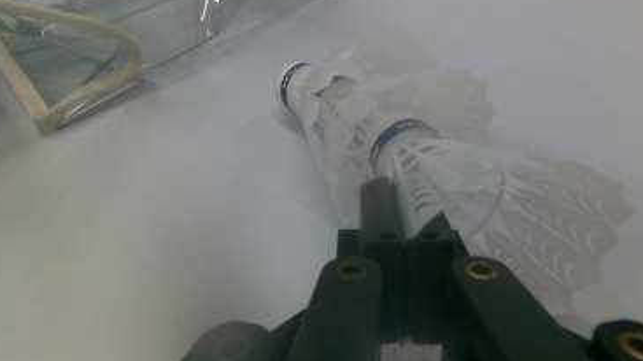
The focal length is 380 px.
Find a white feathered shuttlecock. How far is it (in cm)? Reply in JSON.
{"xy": [396, 114], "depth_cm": 13.9}
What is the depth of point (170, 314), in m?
0.137
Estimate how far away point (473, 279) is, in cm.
6.8
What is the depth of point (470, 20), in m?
0.234
